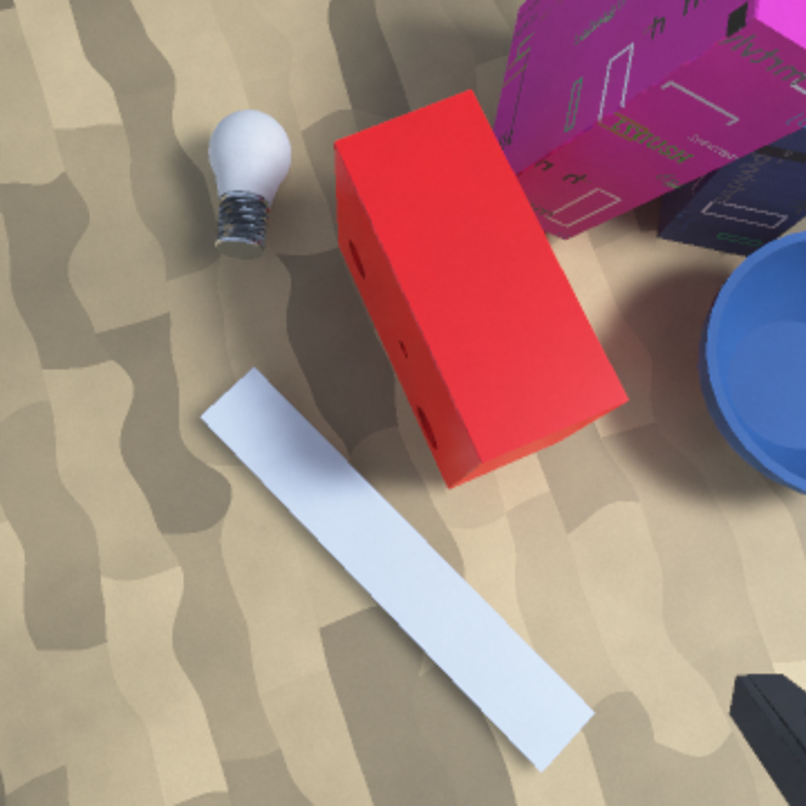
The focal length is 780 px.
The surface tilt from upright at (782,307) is 51°.
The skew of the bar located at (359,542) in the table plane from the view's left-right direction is 45°.
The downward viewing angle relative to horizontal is 78°.
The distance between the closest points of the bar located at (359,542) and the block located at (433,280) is 1.8 cm.
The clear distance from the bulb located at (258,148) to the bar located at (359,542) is 3.7 cm.
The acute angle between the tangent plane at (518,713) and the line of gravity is 90°.
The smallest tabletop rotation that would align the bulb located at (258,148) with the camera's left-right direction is 87°.
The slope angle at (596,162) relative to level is 90°.
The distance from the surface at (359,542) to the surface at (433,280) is 9.1 cm.
